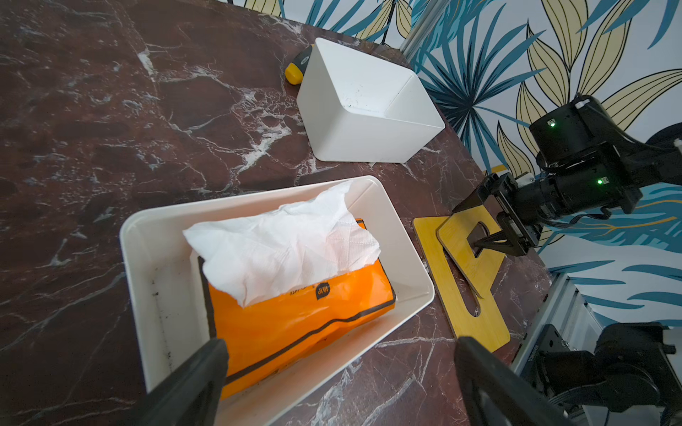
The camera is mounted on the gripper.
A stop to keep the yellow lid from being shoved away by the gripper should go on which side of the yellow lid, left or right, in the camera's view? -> Left.
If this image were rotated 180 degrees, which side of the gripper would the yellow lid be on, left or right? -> Right.
